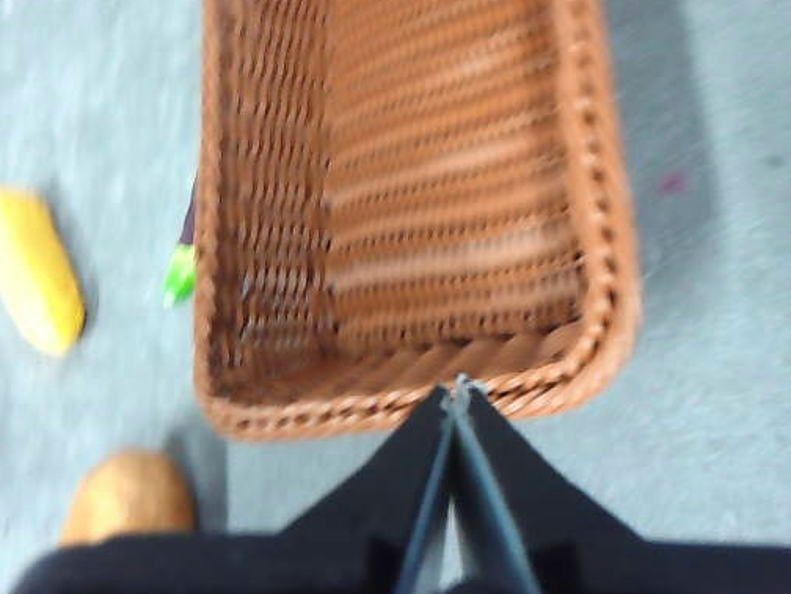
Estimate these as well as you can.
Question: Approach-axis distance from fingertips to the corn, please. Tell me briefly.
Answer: Roughly 28.7 centimeters ahead of the tips.

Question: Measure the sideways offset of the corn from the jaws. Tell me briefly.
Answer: Close to 26.4 centimeters to the left.

